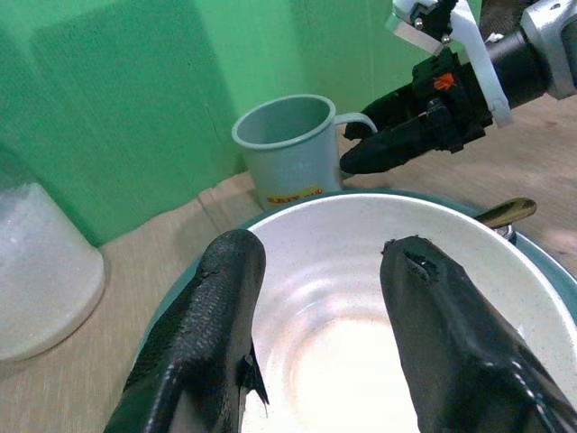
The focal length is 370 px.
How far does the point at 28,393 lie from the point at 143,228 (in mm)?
161

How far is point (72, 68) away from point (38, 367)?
0.748 ft

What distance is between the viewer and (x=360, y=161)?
0.863 feet

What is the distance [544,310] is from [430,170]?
212 mm

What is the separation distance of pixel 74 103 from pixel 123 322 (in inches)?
7.10

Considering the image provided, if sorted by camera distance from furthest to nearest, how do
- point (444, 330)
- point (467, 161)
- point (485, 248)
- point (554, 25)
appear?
1. point (467, 161)
2. point (554, 25)
3. point (485, 248)
4. point (444, 330)

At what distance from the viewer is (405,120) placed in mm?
270

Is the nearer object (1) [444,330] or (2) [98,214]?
(1) [444,330]

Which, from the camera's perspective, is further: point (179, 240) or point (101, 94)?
point (179, 240)

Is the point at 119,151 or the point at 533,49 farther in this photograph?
the point at 119,151

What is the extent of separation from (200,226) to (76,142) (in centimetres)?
12.7

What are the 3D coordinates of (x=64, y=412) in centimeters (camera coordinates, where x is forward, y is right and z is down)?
(23.9, -14.8, 12.8)

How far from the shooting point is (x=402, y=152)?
0.802ft

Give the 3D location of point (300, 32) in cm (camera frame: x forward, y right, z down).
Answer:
(35.3, 0.8, -17.7)

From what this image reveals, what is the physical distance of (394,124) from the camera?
27.8cm

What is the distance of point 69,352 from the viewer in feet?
0.903

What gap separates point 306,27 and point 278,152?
166 millimetres

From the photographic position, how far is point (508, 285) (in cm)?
15.6

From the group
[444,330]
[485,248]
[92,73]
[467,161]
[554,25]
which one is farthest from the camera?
[467,161]

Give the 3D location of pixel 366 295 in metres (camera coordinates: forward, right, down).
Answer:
(0.212, 0.043, 0.046)

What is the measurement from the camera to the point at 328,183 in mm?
301

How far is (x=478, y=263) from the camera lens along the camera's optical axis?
169mm

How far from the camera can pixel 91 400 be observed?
242 millimetres
